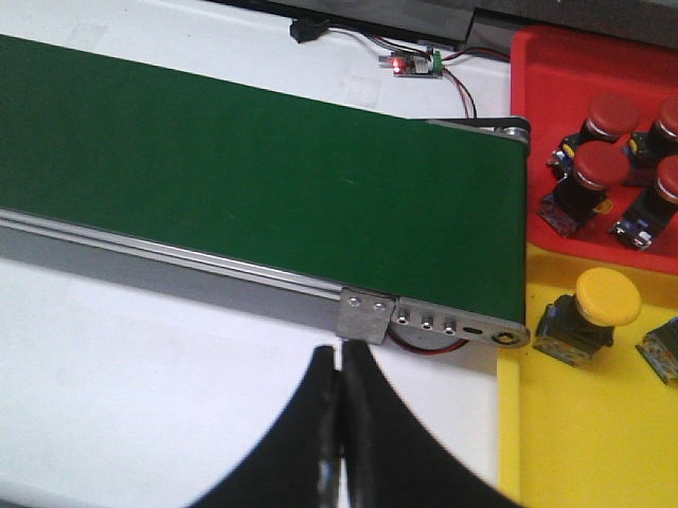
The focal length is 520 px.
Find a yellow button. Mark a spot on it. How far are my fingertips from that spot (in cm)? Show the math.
Where the fingertips would meet: at (349, 384), depth: about 11.7 cm
Yellow button: at (608, 298), depth: about 30.9 cm
Ahead = object depth - fingertip depth = 30.9 - 11.7 = 19.2 cm
Right of the fingertips: about 15.7 cm
Down from the fingertips: about 0.2 cm
Straight-line distance = sqrt(ahead^2 + right^2 + down^2) = sqrt(19.2^2 + 15.7^2 + 0.2^2) = 24.8 cm
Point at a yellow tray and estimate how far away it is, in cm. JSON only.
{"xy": [589, 431], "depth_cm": 34.2}
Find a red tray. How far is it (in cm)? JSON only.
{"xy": [561, 68], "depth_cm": 52.3}
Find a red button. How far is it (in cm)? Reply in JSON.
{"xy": [612, 113], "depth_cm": 39.3}
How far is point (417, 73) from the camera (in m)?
0.520
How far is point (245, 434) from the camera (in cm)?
32.8
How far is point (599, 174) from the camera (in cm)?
36.0
